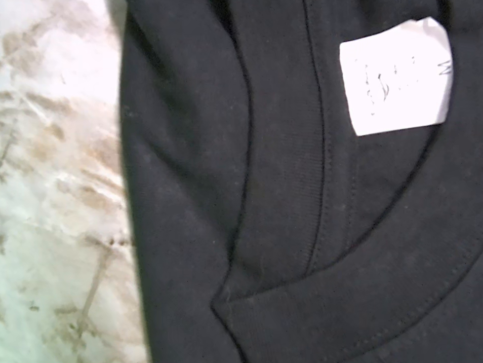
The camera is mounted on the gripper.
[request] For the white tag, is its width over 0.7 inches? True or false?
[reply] True
